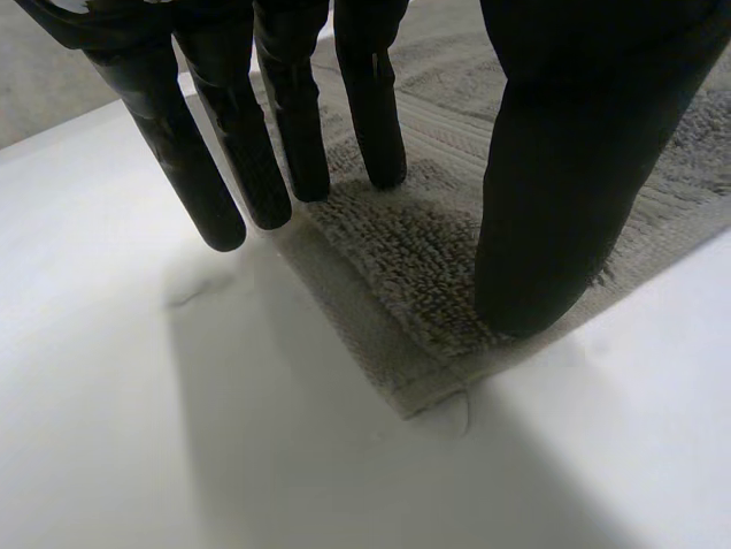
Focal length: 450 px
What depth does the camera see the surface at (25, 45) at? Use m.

Close to 0.550 meters.

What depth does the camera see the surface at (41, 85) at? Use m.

Close to 0.574 meters.

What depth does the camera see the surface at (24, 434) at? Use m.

Close to 0.179 meters.

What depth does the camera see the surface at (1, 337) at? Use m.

Close to 0.232 meters.

